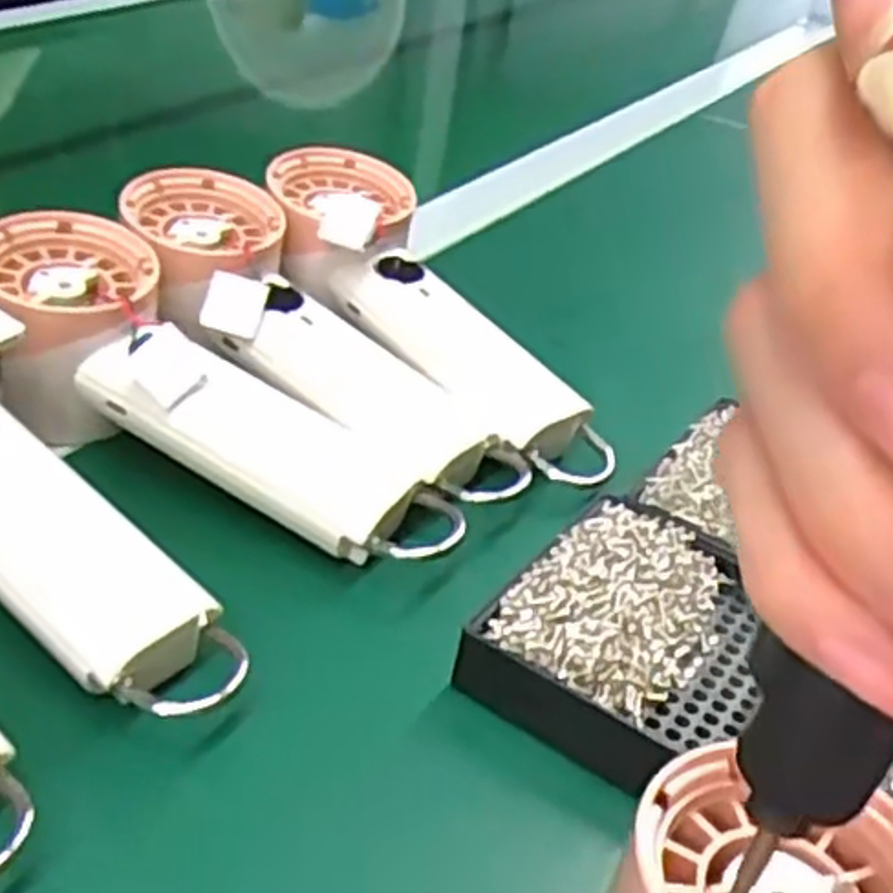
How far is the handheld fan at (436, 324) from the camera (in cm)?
44.0
